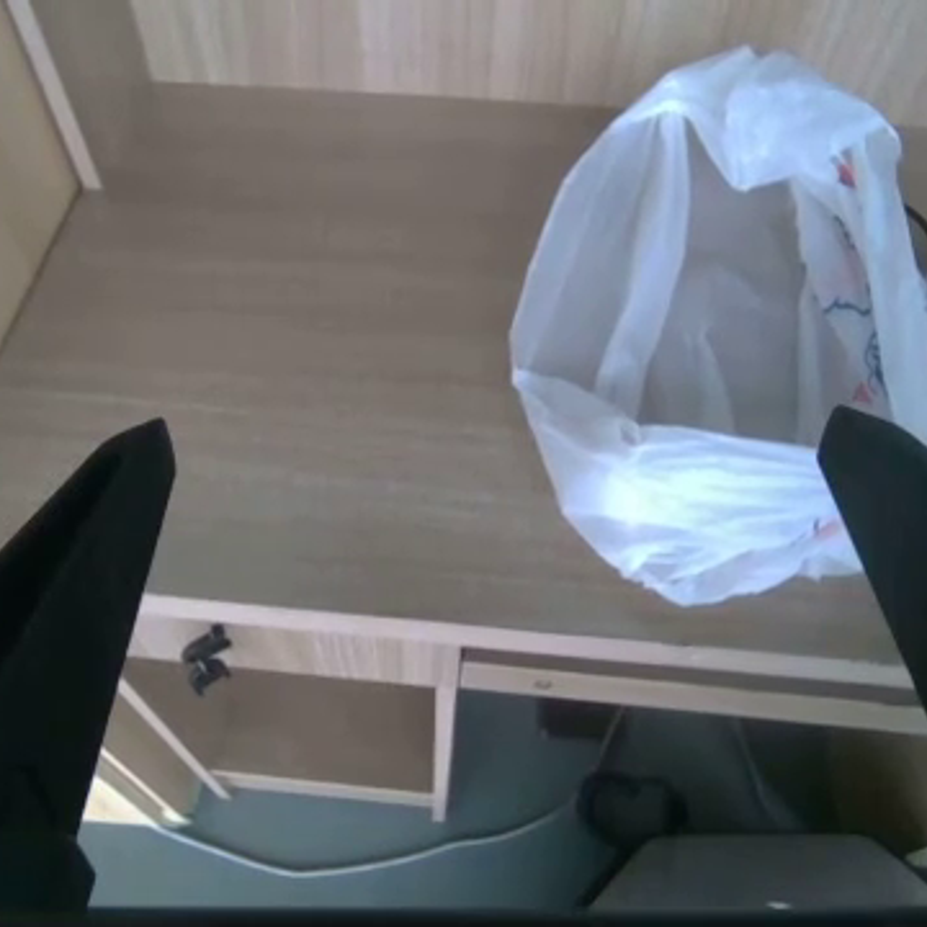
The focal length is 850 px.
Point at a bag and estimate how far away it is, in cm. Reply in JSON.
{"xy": [719, 307], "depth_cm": 55.7}
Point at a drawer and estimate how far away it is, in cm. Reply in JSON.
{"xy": [325, 655], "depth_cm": 54.4}
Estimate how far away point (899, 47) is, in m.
0.632
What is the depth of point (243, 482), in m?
0.497
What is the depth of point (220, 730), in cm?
98.7
